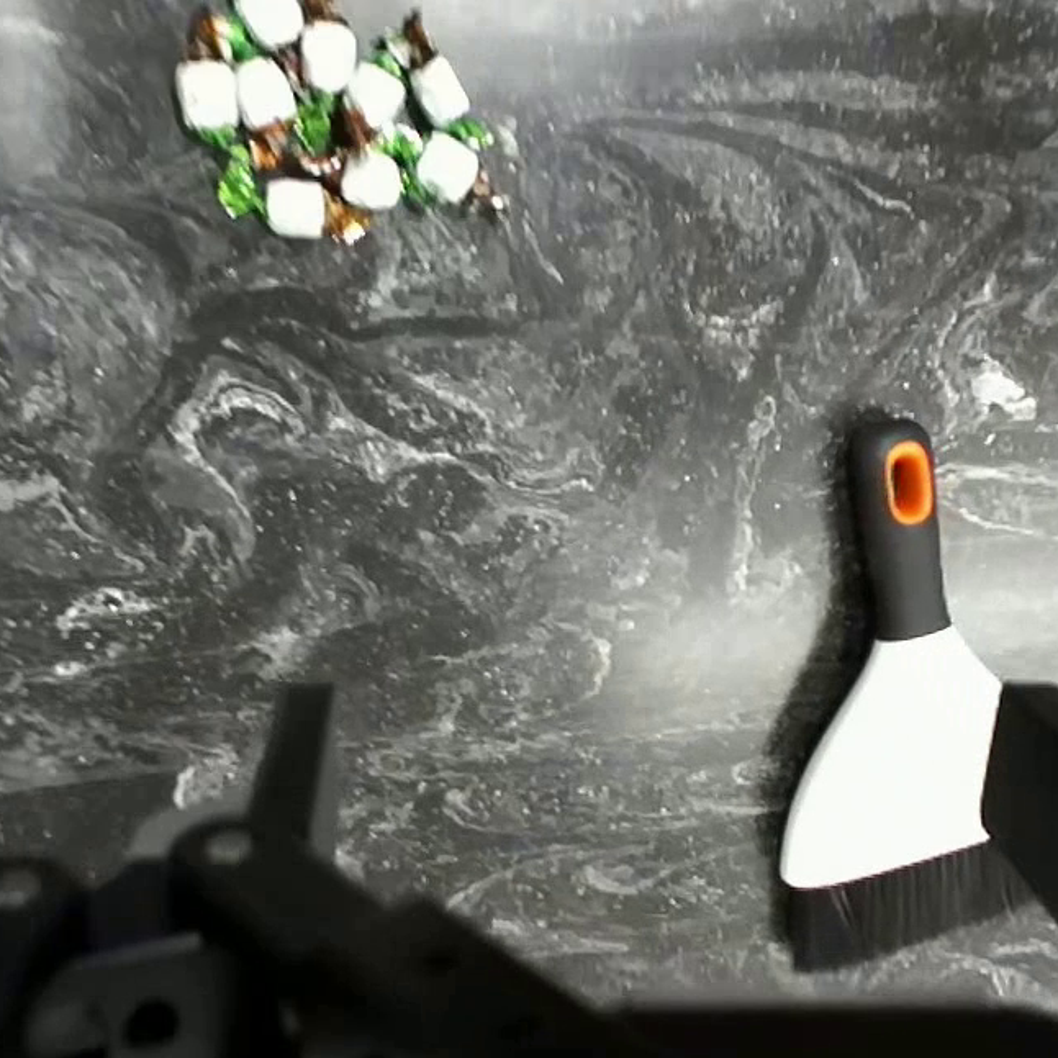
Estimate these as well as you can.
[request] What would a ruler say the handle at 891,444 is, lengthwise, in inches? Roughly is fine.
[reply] 4 inches
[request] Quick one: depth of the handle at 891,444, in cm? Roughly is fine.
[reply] 54 centimetres
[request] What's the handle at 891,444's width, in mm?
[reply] 35 millimetres
